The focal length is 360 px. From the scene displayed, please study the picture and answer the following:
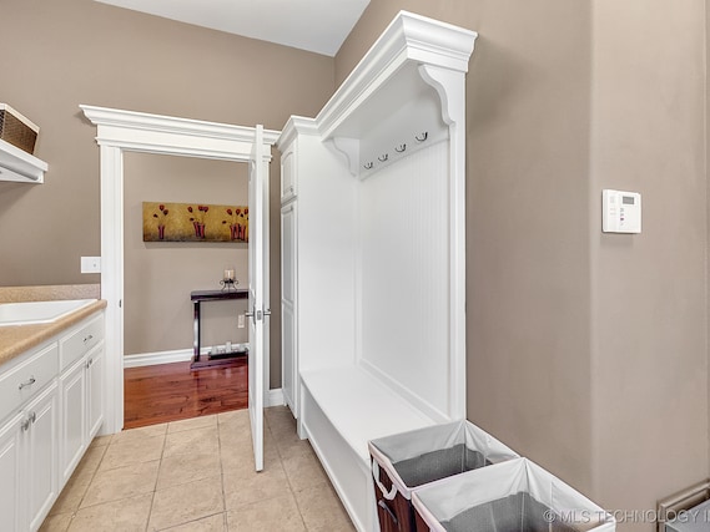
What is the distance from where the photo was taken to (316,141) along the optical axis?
2.47m

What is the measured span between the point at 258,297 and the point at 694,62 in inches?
82.5

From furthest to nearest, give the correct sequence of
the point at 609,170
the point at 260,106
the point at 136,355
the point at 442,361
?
the point at 136,355 > the point at 260,106 > the point at 442,361 > the point at 609,170

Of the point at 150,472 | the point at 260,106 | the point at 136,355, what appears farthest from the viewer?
the point at 136,355

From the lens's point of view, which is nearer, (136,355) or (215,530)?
(215,530)

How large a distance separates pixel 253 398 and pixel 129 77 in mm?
2427

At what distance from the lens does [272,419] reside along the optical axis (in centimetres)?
278

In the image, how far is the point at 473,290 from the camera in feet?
4.80

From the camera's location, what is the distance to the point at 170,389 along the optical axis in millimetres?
3434

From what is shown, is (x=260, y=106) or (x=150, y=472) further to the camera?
(x=260, y=106)

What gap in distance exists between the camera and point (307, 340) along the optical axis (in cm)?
246

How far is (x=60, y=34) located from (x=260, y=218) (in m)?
2.00

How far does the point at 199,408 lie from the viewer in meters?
3.02

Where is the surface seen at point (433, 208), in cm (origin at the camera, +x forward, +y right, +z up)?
(168, 37, 27)

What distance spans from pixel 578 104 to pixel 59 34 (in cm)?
324

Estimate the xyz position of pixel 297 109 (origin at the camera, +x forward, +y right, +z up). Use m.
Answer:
(3.14, -0.49, 1.35)

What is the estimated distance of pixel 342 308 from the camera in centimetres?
254

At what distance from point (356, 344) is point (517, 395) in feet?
4.66

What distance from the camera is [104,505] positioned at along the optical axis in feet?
6.07

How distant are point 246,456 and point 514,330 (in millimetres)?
1841

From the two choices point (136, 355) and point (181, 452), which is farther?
point (136, 355)

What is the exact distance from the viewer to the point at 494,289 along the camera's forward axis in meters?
1.35

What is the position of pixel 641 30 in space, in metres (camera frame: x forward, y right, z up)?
(1.08, 0.89, 0.73)
